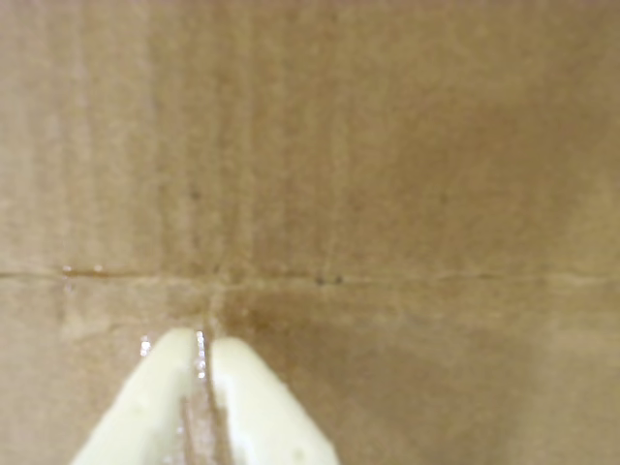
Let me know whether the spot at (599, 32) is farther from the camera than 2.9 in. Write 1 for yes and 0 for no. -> 1
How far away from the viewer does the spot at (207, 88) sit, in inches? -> 4.2 in
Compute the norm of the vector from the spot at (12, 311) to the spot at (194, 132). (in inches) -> 1.4 in
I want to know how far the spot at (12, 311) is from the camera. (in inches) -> 4.3 in
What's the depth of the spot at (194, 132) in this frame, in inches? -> 4.1 in
